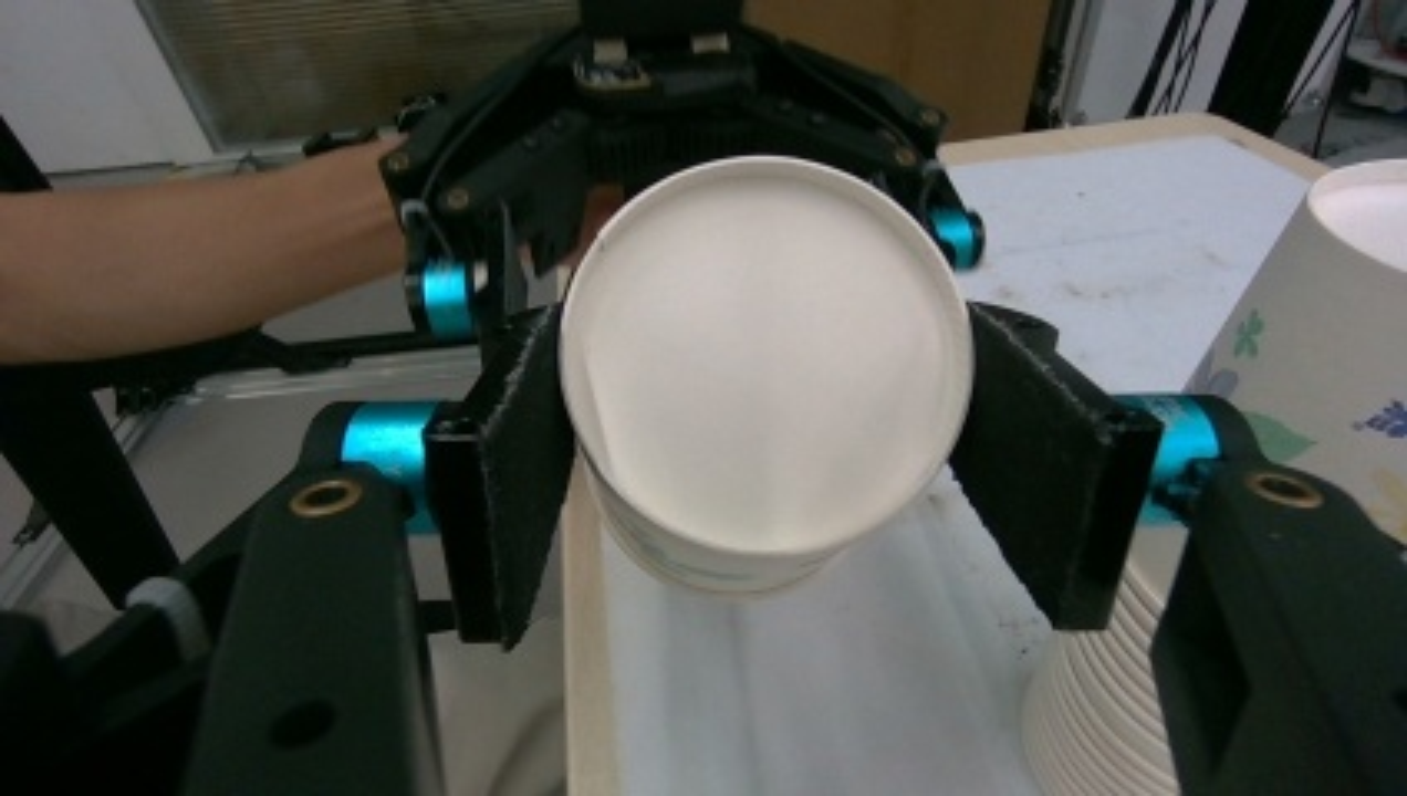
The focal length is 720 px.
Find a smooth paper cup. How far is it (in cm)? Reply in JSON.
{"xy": [768, 336], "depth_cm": 9.8}
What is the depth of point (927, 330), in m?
0.098
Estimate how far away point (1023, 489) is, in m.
0.086
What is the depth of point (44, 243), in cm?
28.6
